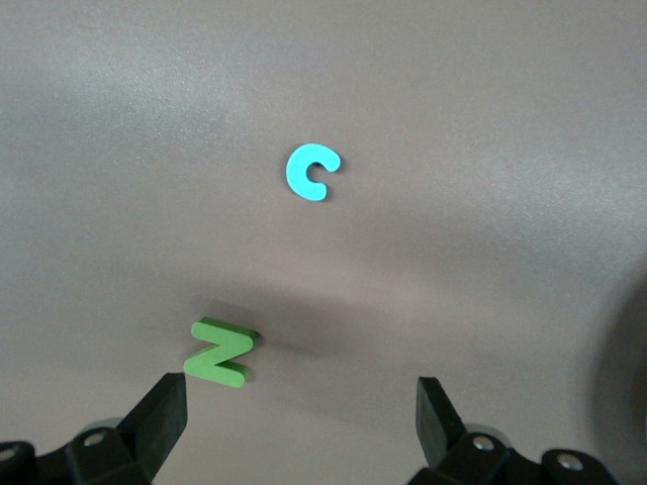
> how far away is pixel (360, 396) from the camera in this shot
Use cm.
20.4
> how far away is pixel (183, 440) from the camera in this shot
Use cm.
21.5
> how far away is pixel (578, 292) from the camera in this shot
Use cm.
18.8
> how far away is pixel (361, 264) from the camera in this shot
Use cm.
19.0
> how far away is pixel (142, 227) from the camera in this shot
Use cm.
19.2
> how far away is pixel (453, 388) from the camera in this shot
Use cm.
20.1
